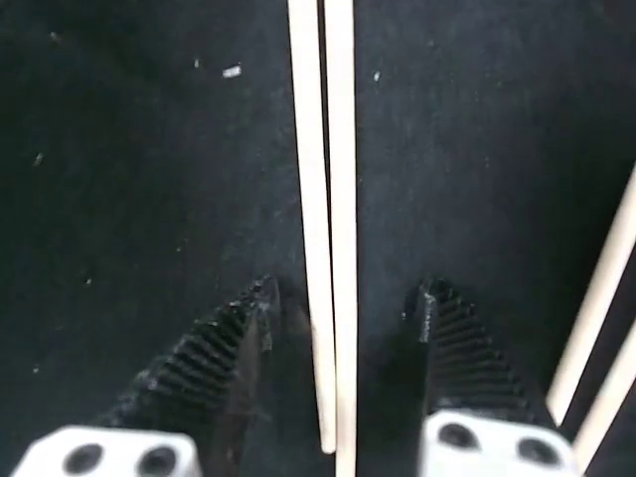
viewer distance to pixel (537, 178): 104 millimeters
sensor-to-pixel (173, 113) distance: 100 millimeters
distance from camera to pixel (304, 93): 98 millimeters
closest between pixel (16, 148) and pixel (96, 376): pixel (16, 148)
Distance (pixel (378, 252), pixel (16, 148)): 87 millimeters
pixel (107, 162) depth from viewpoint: 103 millimeters
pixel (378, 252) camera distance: 111 millimeters
